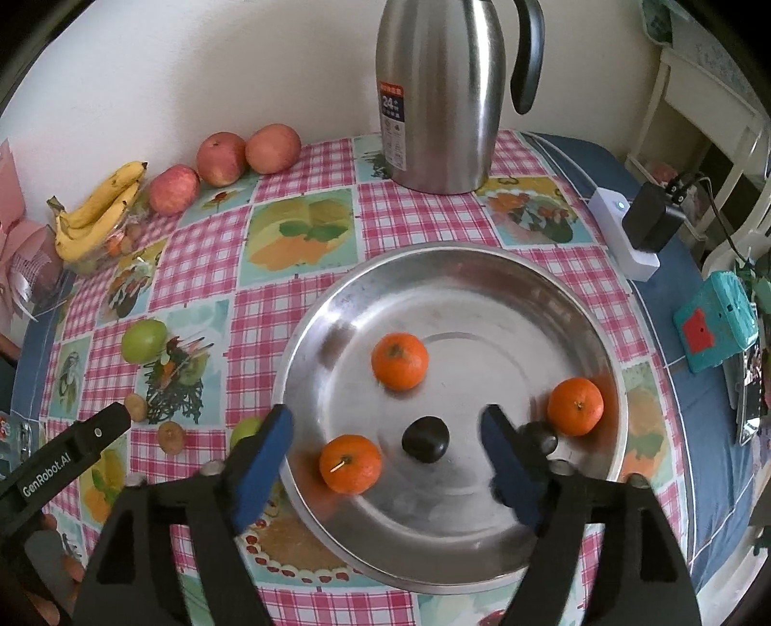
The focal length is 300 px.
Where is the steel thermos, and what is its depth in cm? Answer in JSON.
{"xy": [439, 96], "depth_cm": 19.0}
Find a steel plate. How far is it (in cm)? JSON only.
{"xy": [482, 269], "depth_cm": 21.3}
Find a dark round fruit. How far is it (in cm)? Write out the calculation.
Position in the image: (426, 438)
Endpoints: (406, 428), (447, 449)
Apparent span = sqrt((447 - 406)^2 + (449 - 428)^2) = 46 px
True span ≈ 2.7 cm
Distance from the camera = focal length * true span / apparent span = 300 * 2.7 / 46 = 17.6 cm
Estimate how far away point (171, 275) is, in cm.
26.3
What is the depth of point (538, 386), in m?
0.191
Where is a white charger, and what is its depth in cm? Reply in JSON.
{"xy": [622, 239], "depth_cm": 21.9}
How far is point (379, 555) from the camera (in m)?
0.132
